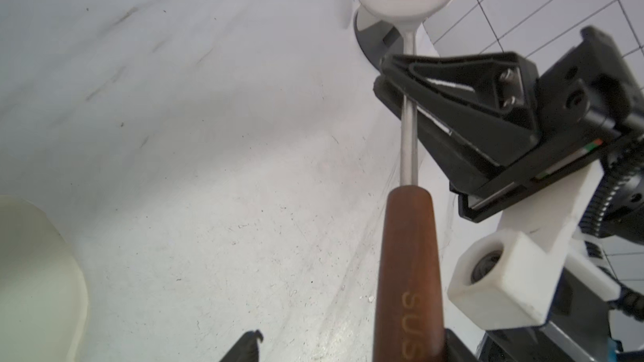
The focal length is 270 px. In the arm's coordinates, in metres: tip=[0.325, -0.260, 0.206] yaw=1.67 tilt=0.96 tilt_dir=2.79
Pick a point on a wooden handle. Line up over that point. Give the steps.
Wooden handle: pixel (409, 280)
Spot straight below the gripper: (337, 340)
Error right in the image ≈ 0.012 m
Error up in the image ≈ 0.018 m
Image right, in the arm's axes = (cos(yaw), sin(yaw)) = (cos(1.67), sin(1.67)) = (-0.099, 0.995)
Image up, in the arm's axes = (-sin(yaw), cos(yaw)) = (-0.995, -0.099)
Move = error right · image right + error up · image up = 0.012 · (-0.099, 0.995) + 0.018 · (-0.995, -0.099) = (-0.019, 0.010) m
New position = tip + move = (0.325, -0.260) + (-0.019, 0.010) = (0.306, -0.250) m
Distance to move = √((-0.019)² + 0.010²) = 0.021 m
Already lined up (within 0.02 m)? 0.021 ≥ 0.02, so no
